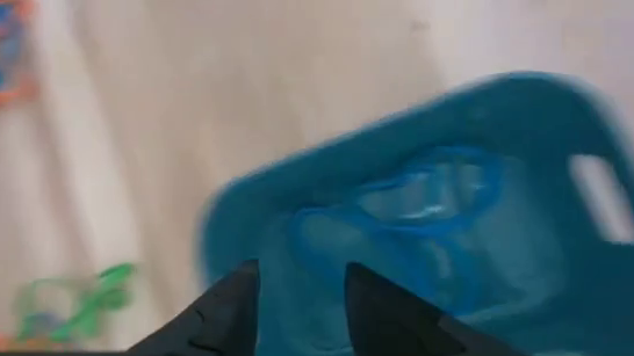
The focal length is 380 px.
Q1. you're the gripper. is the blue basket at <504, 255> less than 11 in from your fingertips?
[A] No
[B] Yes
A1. [B] Yes

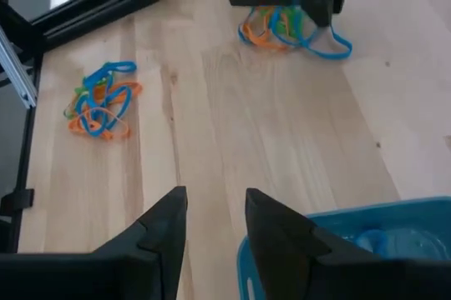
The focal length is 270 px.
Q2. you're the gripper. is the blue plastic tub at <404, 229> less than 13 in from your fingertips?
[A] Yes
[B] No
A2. [A] Yes

